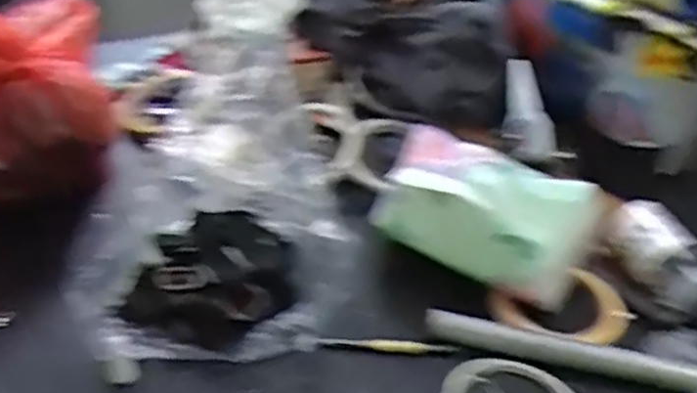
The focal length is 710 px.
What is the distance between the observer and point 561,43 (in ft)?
1.995

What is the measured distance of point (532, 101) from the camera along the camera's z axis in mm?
594

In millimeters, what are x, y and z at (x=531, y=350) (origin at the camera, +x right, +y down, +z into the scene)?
(128, 108, 497)

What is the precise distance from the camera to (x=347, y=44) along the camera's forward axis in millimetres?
742

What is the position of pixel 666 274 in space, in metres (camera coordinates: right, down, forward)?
(0.247, 0.060, 0.550)

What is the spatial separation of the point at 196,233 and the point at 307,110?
19.4 cm

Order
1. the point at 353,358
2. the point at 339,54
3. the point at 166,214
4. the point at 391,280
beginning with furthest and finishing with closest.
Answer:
the point at 339,54
the point at 391,280
the point at 166,214
the point at 353,358

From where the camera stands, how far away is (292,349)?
0.455 meters

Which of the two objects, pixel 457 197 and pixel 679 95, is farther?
pixel 679 95

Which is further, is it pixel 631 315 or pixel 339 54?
pixel 339 54

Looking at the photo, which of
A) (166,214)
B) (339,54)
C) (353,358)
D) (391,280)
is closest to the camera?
(353,358)

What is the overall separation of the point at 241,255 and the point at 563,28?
329 mm

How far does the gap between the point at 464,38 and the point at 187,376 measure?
0.375 metres

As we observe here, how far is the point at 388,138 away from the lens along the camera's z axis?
0.688 metres

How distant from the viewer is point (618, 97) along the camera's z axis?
1.931ft

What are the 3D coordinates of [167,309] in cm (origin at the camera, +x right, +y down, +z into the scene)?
(-12.2, 7.6, 47.8)

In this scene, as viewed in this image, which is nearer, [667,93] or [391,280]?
[667,93]

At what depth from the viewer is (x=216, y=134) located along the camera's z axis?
0.656m

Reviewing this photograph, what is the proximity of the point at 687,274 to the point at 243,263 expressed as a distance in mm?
328

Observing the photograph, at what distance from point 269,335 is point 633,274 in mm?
304

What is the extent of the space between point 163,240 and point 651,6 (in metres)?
0.433

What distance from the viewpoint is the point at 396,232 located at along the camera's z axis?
0.562 meters

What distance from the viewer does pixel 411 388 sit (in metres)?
0.477
